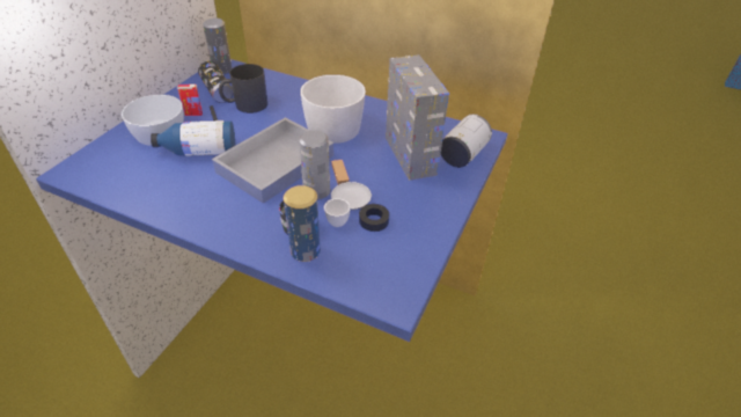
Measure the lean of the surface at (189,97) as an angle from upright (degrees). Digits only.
0

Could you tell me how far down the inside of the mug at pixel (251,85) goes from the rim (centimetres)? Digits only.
8.6

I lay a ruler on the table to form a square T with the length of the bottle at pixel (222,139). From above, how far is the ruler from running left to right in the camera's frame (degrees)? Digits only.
83

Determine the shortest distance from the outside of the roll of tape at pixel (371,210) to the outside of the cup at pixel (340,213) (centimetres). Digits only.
1.8

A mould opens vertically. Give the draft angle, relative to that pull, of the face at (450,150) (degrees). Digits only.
0

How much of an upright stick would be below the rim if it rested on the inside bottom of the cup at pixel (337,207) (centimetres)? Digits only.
3.5

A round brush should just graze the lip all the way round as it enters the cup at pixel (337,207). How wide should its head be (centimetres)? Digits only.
4.4

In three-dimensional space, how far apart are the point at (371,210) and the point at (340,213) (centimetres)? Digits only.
5.7

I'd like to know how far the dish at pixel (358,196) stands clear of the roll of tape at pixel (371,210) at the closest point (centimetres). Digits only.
0.7

